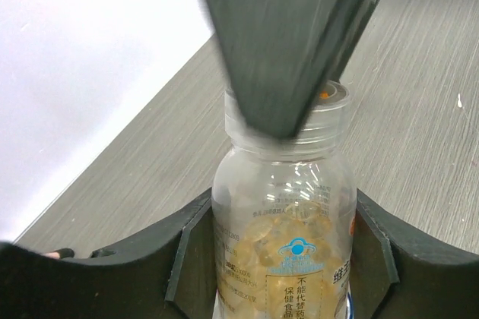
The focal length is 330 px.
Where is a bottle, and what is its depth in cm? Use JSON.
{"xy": [283, 184], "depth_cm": 9.7}
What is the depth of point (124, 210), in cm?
50.5
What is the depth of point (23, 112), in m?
0.515
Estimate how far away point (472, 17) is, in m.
0.572
